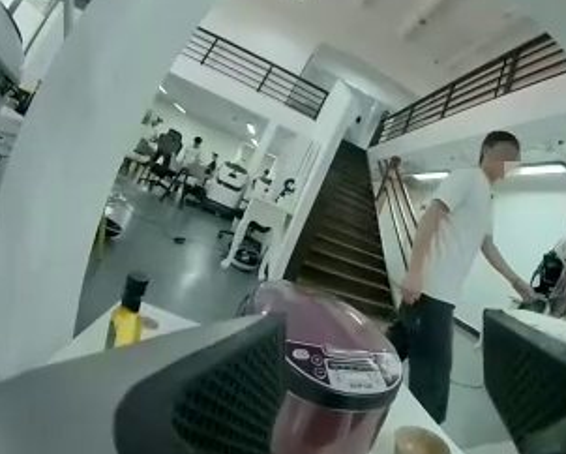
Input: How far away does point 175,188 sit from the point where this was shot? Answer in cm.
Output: About 541.0 cm from the camera.
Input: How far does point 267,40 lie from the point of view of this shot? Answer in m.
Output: The camera is 6.424 m from point 267,40.
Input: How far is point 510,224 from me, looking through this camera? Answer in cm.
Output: Point 510,224 sits about 300.8 cm away.
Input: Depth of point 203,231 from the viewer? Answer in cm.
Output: Looks like 410.9 cm.
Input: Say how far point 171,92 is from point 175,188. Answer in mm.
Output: Approximately 3627 mm.
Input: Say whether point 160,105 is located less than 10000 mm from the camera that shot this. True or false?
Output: true
